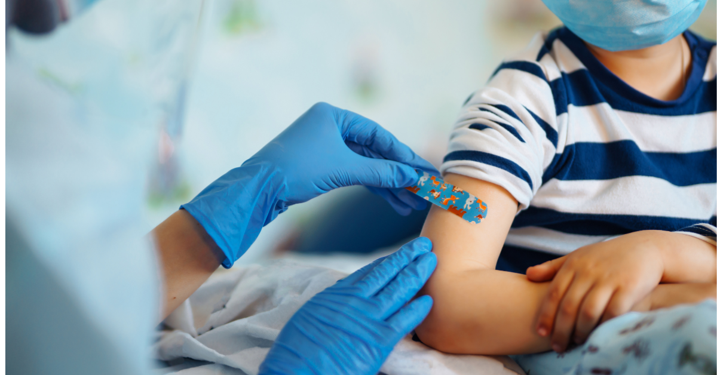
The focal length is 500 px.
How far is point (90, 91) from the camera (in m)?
0.260
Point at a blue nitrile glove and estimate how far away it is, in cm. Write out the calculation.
Pixel: (305, 175)
Edge pixels: (191, 214), (402, 143)
Apparent span = sqrt((402 - 191)^2 + (214 - 143)^2) = 223 px
Real span: about 18.5 cm
Distance from the camera = focal length * real span / apparent span = 500 * 18.5 / 223 = 41.5 cm
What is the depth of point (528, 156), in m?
0.376
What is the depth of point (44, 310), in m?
0.239
